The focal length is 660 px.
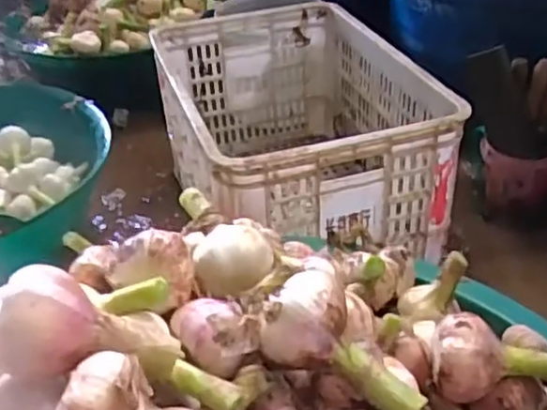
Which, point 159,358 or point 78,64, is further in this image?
point 78,64

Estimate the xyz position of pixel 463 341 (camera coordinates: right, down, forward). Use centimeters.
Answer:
(14.4, 10.4, 49.7)

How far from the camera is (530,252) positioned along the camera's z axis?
1.134 m

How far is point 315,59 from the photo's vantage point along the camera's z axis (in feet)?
4.535

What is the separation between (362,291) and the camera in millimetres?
638

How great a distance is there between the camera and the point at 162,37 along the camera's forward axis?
1.241 metres

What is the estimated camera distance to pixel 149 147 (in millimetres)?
1478

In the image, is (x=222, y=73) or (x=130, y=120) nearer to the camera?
(x=222, y=73)

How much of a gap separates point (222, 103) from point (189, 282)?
37.88 inches

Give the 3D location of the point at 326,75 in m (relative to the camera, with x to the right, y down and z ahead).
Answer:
(0.111, -0.272, 1.390)

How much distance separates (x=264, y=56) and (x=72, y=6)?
0.646m

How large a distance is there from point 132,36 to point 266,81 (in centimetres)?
36.4

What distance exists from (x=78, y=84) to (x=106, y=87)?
2.47 inches

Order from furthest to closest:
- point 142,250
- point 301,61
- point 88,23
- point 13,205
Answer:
point 88,23 > point 301,61 > point 13,205 > point 142,250

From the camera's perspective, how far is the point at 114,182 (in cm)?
141.7

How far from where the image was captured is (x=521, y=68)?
3.835 feet

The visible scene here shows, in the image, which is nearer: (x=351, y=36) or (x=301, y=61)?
(x=351, y=36)

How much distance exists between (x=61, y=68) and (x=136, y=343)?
4.135ft

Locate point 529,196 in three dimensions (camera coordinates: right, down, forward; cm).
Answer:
(46.6, -1.5, 119.5)

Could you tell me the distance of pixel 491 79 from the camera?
1.151m

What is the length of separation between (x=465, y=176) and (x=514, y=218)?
148 millimetres

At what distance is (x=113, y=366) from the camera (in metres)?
0.351

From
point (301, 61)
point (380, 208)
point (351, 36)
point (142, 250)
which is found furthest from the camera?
point (301, 61)
